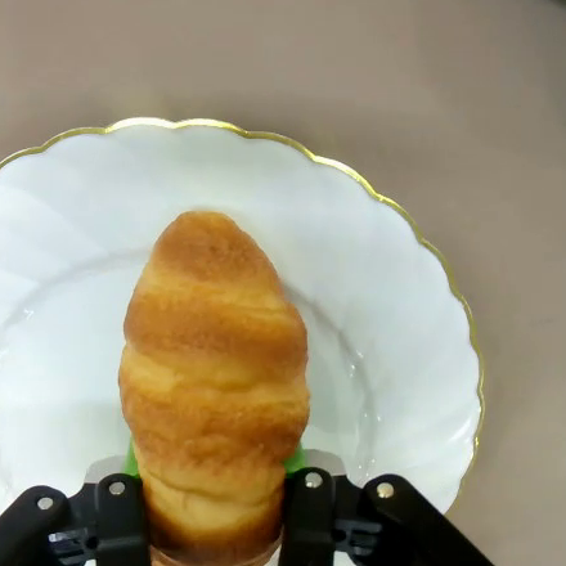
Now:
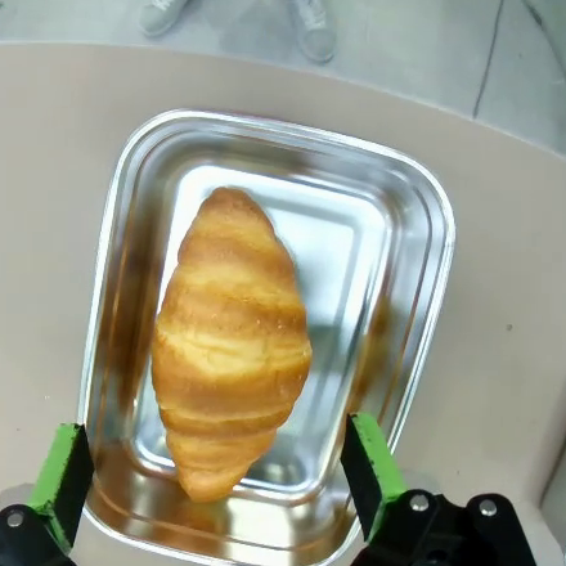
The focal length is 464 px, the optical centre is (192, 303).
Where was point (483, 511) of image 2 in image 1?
on the gripper
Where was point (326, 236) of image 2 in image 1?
out of view
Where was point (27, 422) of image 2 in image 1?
out of view
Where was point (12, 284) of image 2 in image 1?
out of view
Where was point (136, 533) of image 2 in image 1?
out of view
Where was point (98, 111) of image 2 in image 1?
out of view
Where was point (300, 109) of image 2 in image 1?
out of view
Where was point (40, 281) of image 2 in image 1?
out of view
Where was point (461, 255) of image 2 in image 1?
out of view
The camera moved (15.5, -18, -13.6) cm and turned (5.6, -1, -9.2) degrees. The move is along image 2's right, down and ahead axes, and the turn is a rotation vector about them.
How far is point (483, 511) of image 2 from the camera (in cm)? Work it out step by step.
Match in image 1: it moves with the camera, so can't triangulate
Depth ≈ 8.6 cm
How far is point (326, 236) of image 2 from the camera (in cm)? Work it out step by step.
Match in image 1: out of view, so can't triangulate
Depth ≈ 20.8 cm
